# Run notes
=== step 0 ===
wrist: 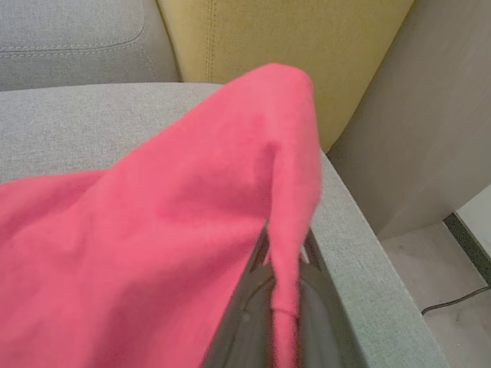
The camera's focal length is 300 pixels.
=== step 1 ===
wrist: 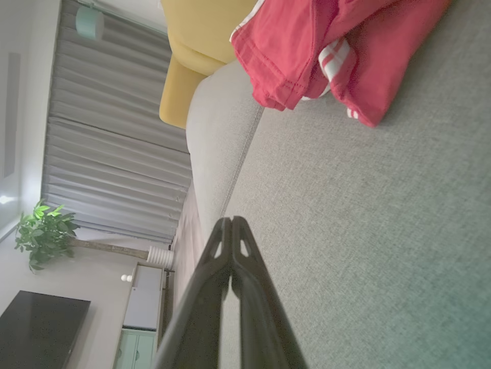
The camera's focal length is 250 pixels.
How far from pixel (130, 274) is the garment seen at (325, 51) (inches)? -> 145
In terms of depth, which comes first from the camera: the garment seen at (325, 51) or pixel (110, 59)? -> garment seen at (325, 51)
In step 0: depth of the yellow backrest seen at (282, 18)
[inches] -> 14
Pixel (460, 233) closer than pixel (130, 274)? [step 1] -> Yes
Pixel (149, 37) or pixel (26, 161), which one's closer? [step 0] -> pixel (26, 161)
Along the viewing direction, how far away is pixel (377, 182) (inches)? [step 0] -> 23
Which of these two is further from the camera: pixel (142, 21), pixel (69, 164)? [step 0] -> pixel (142, 21)
